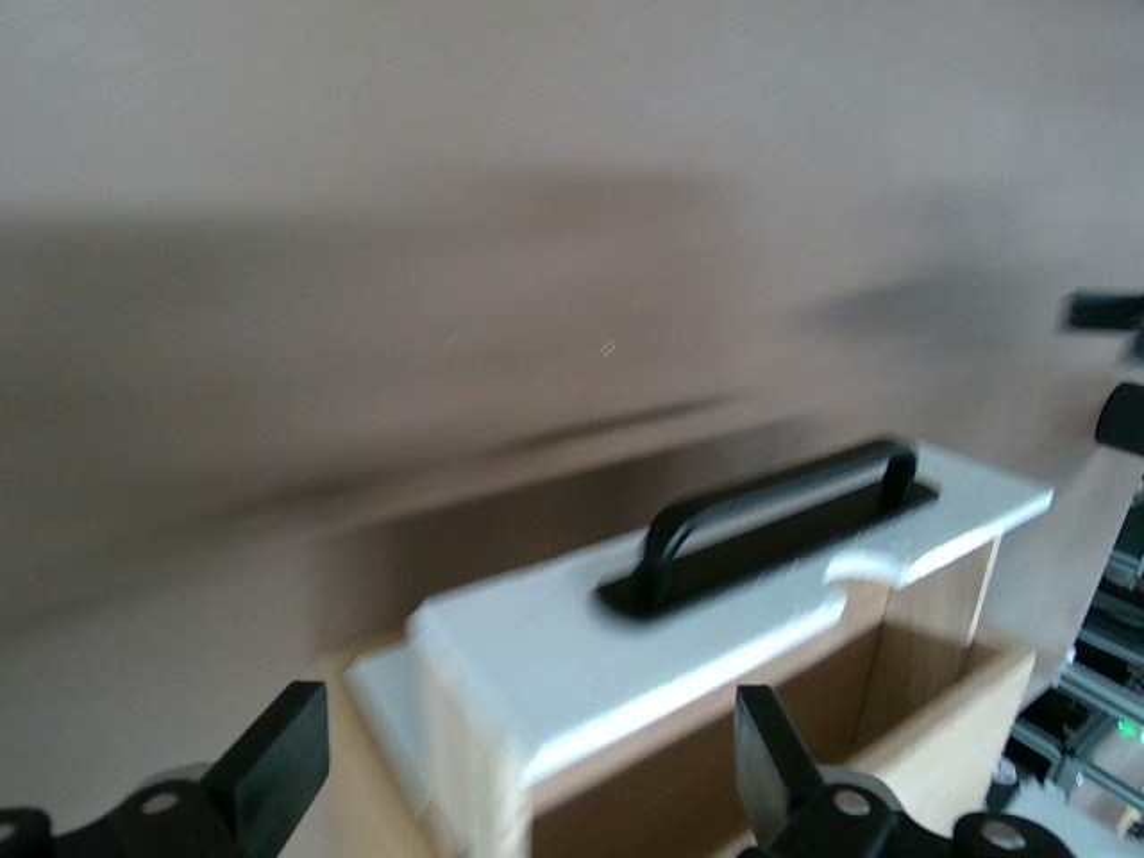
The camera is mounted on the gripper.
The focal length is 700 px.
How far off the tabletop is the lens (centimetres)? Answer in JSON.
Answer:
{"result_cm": 30.8}
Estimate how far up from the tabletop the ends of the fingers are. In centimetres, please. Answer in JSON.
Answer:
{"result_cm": 20.3}
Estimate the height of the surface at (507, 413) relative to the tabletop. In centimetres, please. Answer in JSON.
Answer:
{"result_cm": 0.0}
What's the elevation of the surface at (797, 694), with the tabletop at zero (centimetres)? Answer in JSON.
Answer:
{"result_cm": 13.2}
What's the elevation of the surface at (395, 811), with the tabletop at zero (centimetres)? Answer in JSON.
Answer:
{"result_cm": 10.4}
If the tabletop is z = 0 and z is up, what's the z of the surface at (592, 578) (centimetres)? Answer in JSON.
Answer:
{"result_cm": 12.5}
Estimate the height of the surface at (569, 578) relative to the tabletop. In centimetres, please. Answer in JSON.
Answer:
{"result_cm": 12.0}
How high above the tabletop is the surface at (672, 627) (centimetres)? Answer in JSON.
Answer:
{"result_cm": 16.6}
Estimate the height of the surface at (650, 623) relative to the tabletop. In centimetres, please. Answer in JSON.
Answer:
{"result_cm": 16.0}
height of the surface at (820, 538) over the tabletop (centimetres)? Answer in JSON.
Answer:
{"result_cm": 16.0}
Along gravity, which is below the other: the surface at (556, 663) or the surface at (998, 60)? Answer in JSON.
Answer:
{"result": "surface at (998, 60)"}
